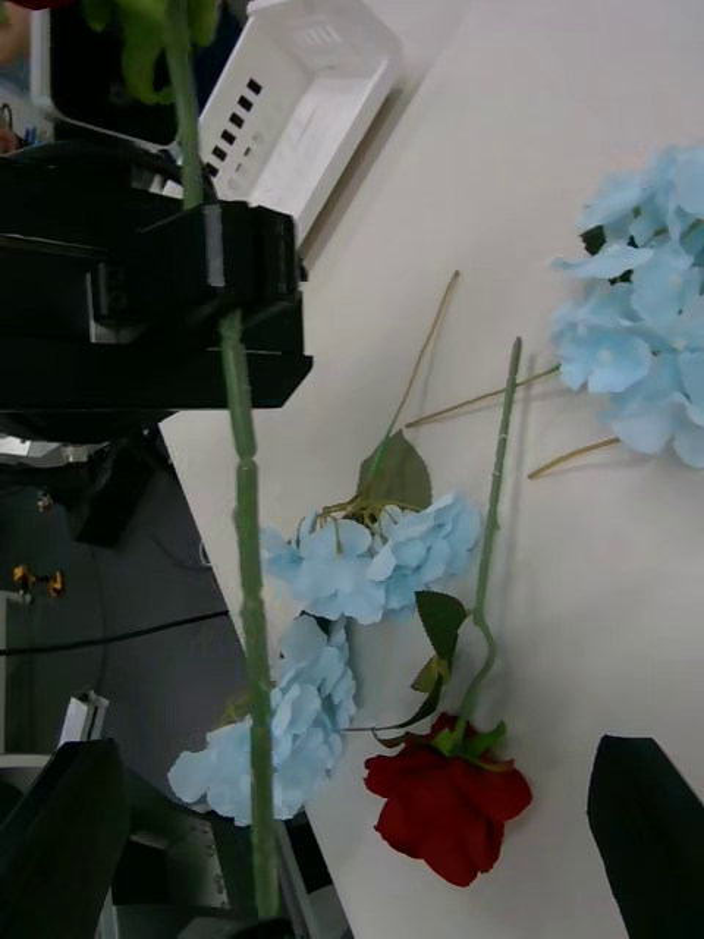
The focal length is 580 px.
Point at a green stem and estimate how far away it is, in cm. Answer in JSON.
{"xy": [492, 520], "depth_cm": 38.9}
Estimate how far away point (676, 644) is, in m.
0.299
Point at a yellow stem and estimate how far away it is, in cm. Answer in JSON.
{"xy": [602, 448], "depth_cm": 36.1}
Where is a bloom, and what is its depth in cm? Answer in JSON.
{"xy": [316, 690], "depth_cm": 39.7}
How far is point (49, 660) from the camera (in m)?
2.742
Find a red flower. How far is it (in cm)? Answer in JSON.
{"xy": [458, 819], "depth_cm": 30.0}
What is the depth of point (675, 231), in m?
0.271
